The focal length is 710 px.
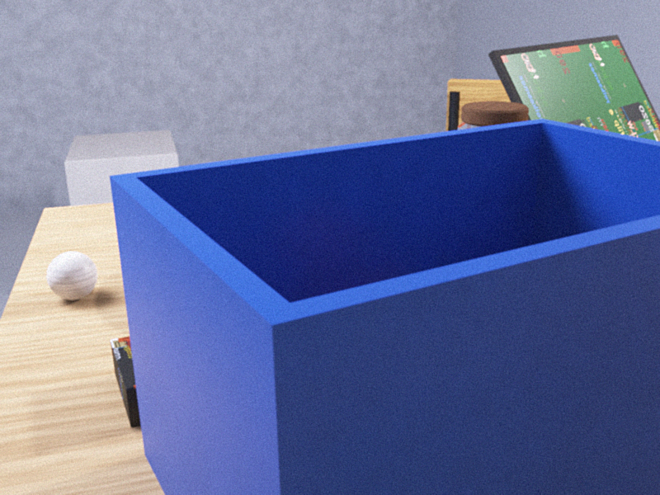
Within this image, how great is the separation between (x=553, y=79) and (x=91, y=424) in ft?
2.299

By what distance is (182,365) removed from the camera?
0.974 feet

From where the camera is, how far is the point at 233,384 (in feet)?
0.783

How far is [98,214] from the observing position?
0.881 m

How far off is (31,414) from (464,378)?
333mm

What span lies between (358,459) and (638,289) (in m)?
0.131

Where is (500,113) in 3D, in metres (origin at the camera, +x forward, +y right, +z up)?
(0.632, 0.152, 0.120)

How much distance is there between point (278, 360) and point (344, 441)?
41 millimetres

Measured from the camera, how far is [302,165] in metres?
0.402

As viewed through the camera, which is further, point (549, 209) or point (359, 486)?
point (549, 209)

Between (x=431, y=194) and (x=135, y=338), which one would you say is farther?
(x=431, y=194)

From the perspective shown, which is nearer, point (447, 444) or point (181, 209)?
point (447, 444)

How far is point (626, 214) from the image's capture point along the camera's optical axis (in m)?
0.436

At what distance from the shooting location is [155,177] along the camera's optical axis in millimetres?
363

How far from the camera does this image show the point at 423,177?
0.447 m

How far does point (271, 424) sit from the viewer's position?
21.2 centimetres

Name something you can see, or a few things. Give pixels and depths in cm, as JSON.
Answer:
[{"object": "ball", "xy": [72, 275], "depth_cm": 61.1}]

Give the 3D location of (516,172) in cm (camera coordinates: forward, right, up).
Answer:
(48.5, 12.8, 5.1)
